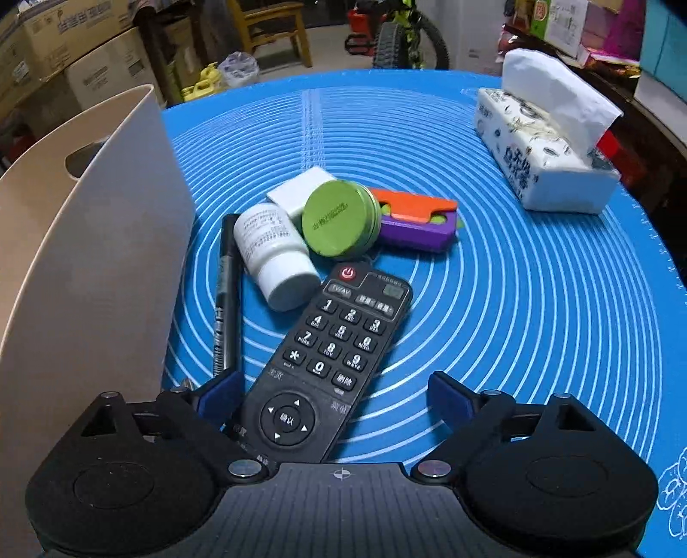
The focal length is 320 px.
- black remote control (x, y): (x=330, y=356)
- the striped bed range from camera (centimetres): Striped bed not visible.
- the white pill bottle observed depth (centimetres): 17
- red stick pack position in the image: Not in this picture.
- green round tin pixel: (x=341, y=221)
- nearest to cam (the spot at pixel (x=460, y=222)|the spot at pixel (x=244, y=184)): spot at pixel (x=460, y=222)
